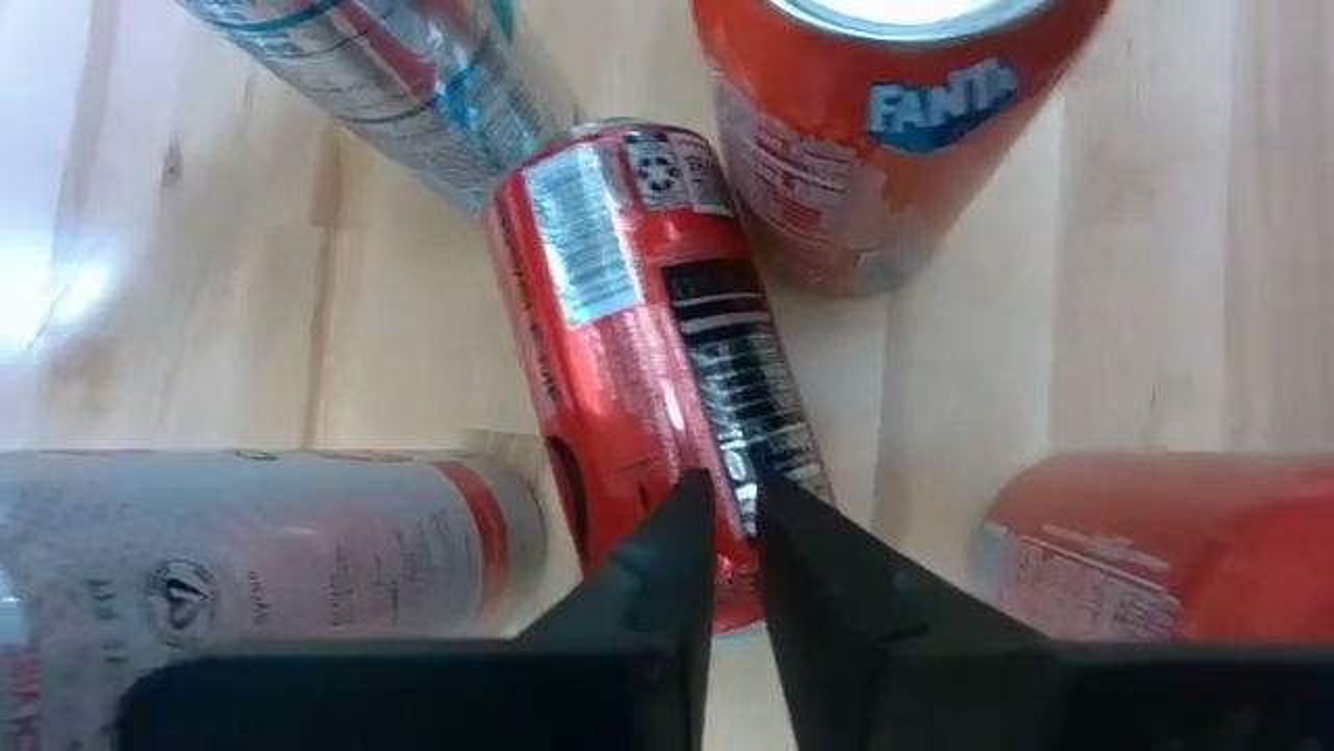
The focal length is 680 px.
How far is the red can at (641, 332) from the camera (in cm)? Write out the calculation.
True size ~ 11.5 cm
Endpoints: (574, 130), (739, 627)
Size in the image = sqrt((739 - 574)**2 + (627 - 130)**2) = 524 px
Depth = focal length * true size / size in the image = 680 * 11.5 / 524 = 14.9 cm
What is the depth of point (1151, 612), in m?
0.093
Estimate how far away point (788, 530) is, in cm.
8.2
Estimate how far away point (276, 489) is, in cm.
11.3
